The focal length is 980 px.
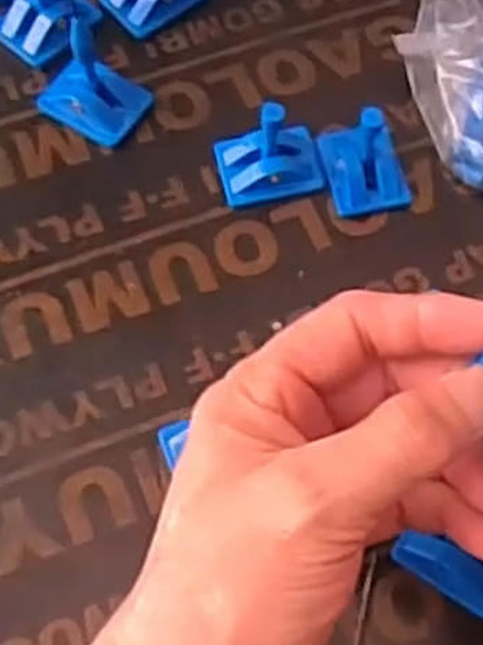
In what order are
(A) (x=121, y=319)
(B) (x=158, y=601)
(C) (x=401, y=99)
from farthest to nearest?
(C) (x=401, y=99), (A) (x=121, y=319), (B) (x=158, y=601)

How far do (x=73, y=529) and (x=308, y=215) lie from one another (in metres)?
0.167

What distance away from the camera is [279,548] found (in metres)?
0.257

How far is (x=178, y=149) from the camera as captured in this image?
454 mm

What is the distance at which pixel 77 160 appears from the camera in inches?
17.79

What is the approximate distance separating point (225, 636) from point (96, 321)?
0.618 feet

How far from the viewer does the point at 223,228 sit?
0.433 metres

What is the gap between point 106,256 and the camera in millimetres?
426

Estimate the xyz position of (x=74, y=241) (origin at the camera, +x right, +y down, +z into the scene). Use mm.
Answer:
(-72, -35, 429)

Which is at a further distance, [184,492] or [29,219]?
[29,219]

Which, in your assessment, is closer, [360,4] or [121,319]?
[121,319]

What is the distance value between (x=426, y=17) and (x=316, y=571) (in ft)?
0.925

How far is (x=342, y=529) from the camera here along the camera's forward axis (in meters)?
0.262

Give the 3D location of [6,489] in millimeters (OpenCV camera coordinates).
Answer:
(-91, 64, 385)

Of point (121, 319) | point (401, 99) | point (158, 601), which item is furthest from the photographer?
point (401, 99)

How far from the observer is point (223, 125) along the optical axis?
459mm

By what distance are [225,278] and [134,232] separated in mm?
46

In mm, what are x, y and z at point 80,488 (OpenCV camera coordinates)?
(-63, 65, 389)

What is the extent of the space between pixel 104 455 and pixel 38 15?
21.4 cm

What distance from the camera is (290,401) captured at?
0.962 ft

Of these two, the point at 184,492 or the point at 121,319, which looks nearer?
the point at 184,492

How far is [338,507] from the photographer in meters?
0.262

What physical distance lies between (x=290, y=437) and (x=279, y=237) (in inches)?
6.39
